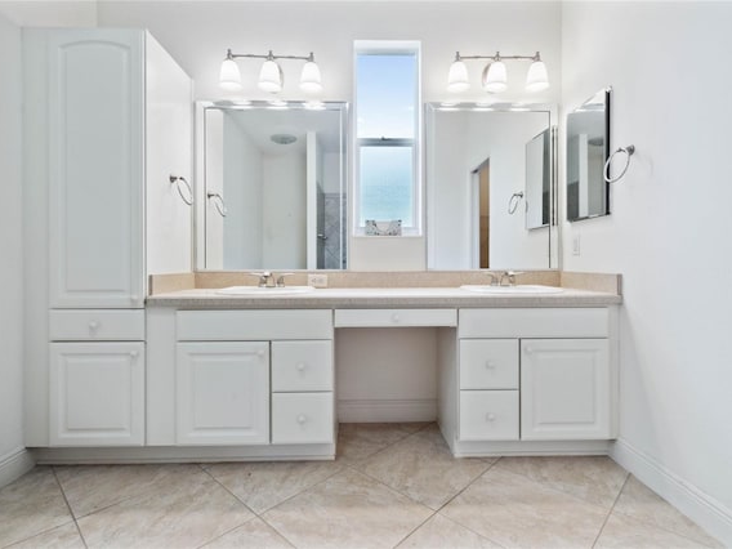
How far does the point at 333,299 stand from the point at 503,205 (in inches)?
47.5

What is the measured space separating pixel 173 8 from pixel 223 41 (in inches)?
12.5

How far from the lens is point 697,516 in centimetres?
132

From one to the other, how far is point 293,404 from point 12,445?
1152mm

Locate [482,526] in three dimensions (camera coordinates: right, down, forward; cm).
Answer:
(39, 85, 132)

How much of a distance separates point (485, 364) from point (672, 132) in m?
1.12

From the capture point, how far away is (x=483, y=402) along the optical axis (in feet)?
5.65

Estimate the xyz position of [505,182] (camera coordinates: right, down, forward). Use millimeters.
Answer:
(803, -529, 2257)

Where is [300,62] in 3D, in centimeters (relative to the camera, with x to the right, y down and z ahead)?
(-37, -120, 222)

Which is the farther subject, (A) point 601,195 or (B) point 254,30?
(B) point 254,30

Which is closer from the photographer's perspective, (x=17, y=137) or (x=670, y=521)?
(x=670, y=521)

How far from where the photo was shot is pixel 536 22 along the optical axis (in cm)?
223

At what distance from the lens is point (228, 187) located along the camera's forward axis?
2219mm

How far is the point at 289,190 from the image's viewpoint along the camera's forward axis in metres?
2.23

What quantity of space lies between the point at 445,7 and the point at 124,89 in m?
1.73

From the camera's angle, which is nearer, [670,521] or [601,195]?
[670,521]

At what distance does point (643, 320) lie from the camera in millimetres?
1580

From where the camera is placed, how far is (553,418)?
1.71 metres

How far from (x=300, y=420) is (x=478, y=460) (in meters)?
0.82

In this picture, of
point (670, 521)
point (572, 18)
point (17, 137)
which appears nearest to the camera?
point (670, 521)

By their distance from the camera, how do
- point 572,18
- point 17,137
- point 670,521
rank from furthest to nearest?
1. point 572,18
2. point 17,137
3. point 670,521

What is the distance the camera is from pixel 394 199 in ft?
7.40

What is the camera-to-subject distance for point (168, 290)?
187cm
